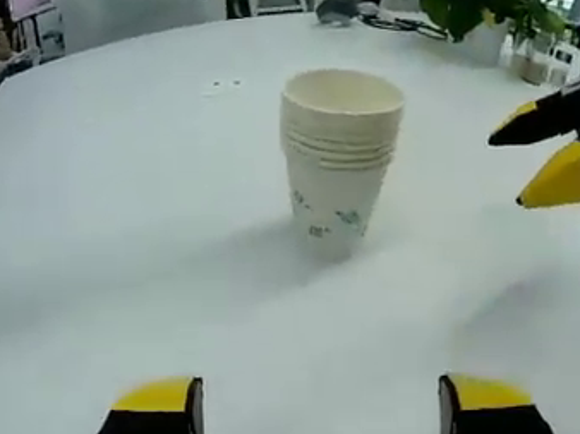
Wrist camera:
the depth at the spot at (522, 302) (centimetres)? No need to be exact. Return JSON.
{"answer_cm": 22}

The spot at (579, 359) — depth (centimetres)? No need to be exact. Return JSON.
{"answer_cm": 18}

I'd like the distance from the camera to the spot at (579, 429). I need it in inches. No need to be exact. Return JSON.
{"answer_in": 5}

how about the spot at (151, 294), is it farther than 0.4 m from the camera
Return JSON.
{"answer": false}

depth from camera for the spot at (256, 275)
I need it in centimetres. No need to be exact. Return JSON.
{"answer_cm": 25}

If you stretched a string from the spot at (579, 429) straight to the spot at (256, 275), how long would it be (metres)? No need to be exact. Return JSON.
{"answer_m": 0.24}

